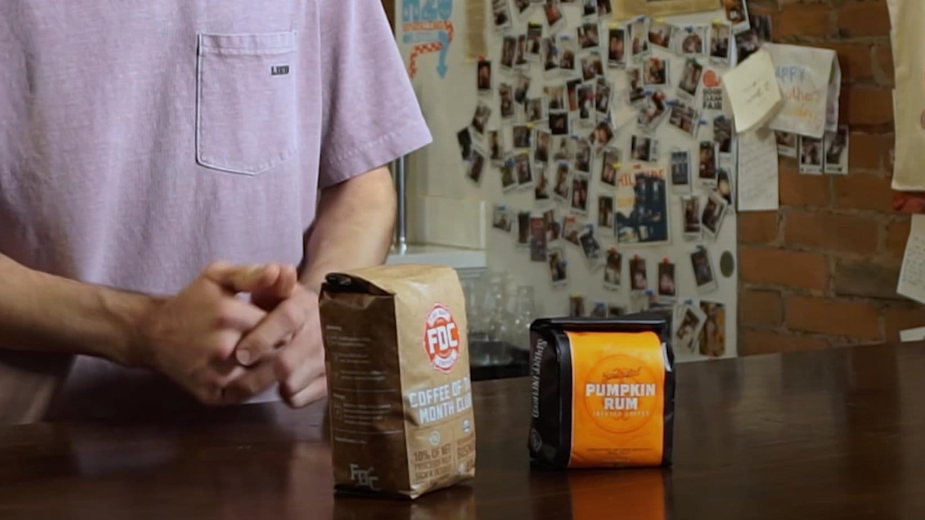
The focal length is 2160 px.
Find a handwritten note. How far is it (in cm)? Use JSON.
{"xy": [753, 92], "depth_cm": 416.4}
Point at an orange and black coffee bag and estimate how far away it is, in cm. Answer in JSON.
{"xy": [602, 392], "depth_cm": 194.4}
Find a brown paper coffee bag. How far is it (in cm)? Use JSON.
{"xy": [398, 380], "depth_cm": 181.1}
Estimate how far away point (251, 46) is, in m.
2.477
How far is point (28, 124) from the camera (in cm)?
232.7
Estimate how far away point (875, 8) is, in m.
3.854
